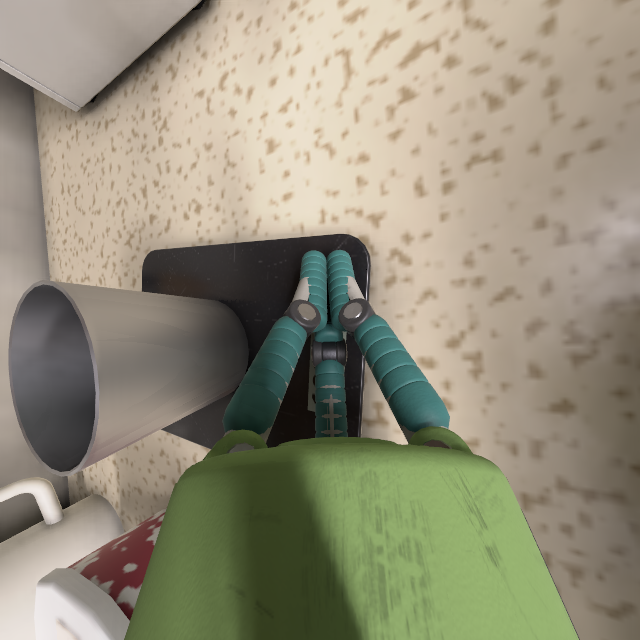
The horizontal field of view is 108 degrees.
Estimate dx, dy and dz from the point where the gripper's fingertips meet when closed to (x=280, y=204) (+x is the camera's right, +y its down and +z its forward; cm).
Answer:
(-3.4, -6.5, 5.1)

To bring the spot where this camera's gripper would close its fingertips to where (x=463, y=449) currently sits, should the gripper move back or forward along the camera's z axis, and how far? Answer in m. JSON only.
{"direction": "back", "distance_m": 0.078}

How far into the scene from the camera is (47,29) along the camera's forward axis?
0.201m

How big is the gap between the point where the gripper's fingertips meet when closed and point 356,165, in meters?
0.086

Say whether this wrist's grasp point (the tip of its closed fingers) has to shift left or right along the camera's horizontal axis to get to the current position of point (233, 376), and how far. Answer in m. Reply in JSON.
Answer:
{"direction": "left", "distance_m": 0.065}

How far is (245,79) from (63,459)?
0.924ft

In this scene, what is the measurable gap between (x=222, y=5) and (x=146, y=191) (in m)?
0.170

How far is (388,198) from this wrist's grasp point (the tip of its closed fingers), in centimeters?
6.9

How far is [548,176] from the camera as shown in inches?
4.57

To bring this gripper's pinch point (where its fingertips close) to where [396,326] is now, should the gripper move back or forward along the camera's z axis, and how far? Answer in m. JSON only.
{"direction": "forward", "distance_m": 0.020}

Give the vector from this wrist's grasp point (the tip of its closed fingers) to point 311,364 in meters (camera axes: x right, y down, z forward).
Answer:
(-0.009, 0.053, 0.025)

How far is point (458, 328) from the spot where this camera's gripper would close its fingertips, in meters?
0.082

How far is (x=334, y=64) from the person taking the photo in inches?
6.21

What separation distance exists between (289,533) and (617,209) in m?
0.179

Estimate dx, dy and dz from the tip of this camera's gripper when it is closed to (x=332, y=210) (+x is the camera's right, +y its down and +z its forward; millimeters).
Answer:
(5, -53, 34)

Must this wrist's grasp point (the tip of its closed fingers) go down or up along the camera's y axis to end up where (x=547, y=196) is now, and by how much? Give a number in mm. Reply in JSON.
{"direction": "up", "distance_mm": 38}

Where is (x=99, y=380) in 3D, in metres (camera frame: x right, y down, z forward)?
(-0.085, 0.023, 0.089)

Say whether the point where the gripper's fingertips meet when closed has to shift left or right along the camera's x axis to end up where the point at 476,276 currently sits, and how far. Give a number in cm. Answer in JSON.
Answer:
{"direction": "right", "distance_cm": 8.4}

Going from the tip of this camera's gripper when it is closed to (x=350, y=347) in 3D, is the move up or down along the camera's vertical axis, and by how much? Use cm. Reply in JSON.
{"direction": "down", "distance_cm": 4.1}

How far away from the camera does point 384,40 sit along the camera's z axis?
0.474 ft
